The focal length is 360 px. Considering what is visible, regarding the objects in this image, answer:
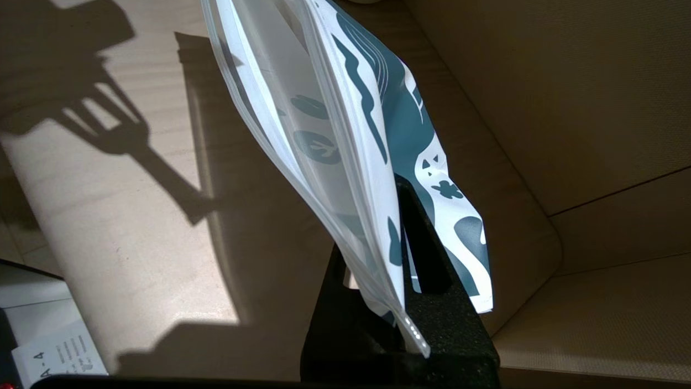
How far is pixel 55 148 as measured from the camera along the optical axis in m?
0.212

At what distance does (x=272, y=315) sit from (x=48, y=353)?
0.580 meters

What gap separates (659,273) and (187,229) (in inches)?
11.99

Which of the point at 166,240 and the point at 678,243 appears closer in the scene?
the point at 166,240

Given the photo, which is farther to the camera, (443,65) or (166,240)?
(443,65)

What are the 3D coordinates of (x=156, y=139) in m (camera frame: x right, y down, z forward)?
(-0.123, -0.036, 0.233)

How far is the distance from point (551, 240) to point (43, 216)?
1.304ft

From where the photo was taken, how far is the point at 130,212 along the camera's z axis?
212 mm

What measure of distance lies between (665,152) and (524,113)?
108 mm

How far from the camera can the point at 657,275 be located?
0.223 m

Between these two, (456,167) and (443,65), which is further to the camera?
(443,65)

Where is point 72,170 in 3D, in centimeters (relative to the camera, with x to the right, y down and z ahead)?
(-16.2, -1.4, 21.1)

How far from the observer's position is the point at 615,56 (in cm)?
25.1

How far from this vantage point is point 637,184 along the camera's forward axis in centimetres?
27.4

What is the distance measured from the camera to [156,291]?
203 millimetres

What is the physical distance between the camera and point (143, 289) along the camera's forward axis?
20.1 cm

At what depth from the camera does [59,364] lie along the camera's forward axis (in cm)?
56.6

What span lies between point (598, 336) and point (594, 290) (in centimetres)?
6.3

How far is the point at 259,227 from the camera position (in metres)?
0.237

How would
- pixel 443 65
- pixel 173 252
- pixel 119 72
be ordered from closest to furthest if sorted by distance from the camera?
pixel 173 252 → pixel 119 72 → pixel 443 65

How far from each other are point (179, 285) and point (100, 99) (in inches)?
5.15

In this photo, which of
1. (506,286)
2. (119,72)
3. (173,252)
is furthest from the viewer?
(506,286)

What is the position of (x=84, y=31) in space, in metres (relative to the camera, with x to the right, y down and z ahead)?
(-0.177, -0.110, 0.240)
